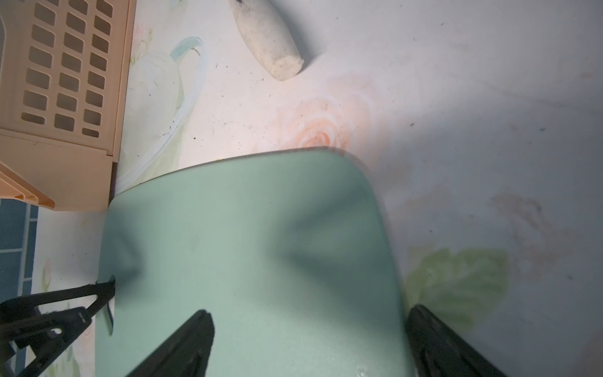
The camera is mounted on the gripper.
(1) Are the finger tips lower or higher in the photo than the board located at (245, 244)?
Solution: lower
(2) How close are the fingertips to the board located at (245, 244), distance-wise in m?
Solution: around 0.068m
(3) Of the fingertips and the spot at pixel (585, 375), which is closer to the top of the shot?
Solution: the fingertips
